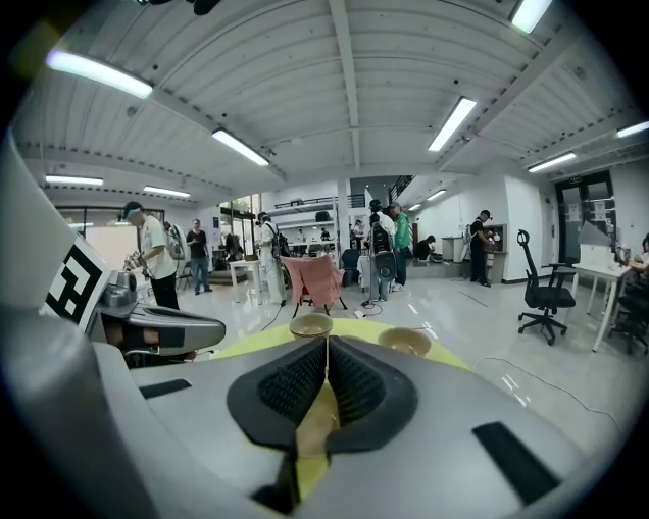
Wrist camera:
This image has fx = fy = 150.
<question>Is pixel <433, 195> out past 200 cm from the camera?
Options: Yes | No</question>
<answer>Yes</answer>
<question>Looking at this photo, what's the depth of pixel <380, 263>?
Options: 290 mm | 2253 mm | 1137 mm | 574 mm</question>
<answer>2253 mm</answer>
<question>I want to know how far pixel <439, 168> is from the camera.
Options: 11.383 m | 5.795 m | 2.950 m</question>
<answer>2.950 m</answer>
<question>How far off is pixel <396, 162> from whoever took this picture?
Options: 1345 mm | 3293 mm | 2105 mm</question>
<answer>3293 mm</answer>
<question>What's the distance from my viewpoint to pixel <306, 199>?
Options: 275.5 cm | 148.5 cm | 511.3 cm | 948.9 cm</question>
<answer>511.3 cm</answer>
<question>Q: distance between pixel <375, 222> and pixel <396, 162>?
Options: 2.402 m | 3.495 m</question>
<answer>2.402 m</answer>
